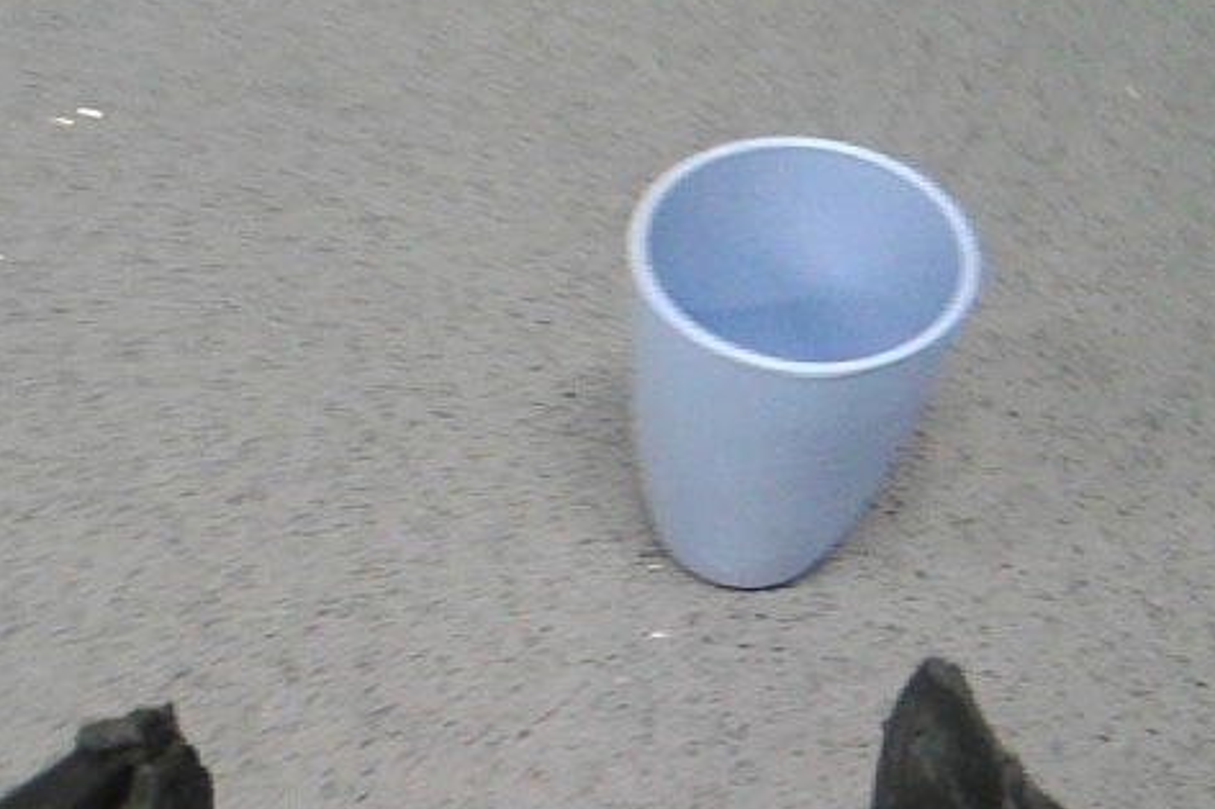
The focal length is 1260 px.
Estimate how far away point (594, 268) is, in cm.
43.8
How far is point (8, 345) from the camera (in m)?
0.41
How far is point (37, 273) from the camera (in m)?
0.44
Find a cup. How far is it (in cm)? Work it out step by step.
Location: (807, 268)
Opposite edges: (663, 543), (856, 148)
Span in pixels = √((856 − 663)² + (543 − 148)²) = 440 px
True span ≈ 11.4 cm
Distance = focal length × true span / span in pixels = 1260 × 11.4 / 440 = 32.6 cm
